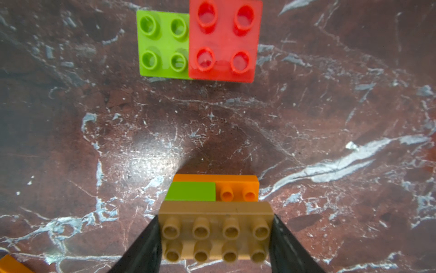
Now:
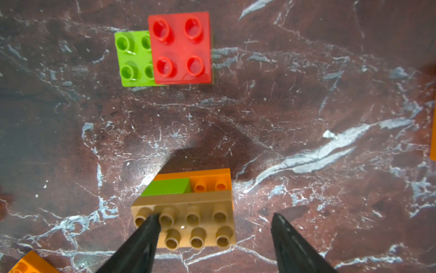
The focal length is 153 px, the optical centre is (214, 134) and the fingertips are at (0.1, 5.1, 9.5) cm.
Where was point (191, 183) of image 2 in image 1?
[217, 188]
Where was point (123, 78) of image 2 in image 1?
[143, 66]
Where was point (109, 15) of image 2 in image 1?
out of view
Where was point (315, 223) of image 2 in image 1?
[325, 231]
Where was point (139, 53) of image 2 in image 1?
[164, 38]
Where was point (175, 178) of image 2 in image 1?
[200, 181]
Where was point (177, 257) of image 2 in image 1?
[180, 263]
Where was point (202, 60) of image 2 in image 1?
[250, 56]
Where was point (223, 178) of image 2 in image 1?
[251, 185]
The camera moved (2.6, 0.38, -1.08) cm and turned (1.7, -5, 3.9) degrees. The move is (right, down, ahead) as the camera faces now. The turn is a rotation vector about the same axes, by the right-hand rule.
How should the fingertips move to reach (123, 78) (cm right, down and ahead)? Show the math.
In image 1: (143, 66)
Lens distortion: small
Without the rotation = (143, 66) rotated by (-1.7, 5, -3.9) degrees = (155, 78)
Parallax in x = 155 − 123 = 32 px
Pixels from centre = 155 − 214 = -59 px
Depth = (focal length × move right − pixels from centre × move ahead) ÷ parallax = (153 × 2.6 − (-59) × (-1.08)) ÷ 32 = (397.8 − 63.72) ÷ 32 = 334.08 ÷ 32 = 10.4 cm
Right of the camera ≈ -6.2 cm
Down from the camera ≈ -3.5 cm
Offset = (right, down, depth) − fingertips = (-6.2, -3.5, 10.4) − (0.1, 5.1, 9.5) = (-6.3, -8.6, 0.9) cm
Is that point where the fingertips would close? no
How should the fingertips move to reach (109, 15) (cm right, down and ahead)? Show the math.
In image 1: out of view, so can't triangulate
Depth ≈ 10.6 cm
Right of the camera ≈ -7.3 cm
Down from the camera ≈ -7.6 cm
Offset = (right, down, depth) − fingertips = (-7.3, -7.6, 10.6) − (0.1, 5.1, 9.5) = (-7.4, -12.7, 1.1) cm
Is that point where the fingertips would close? no
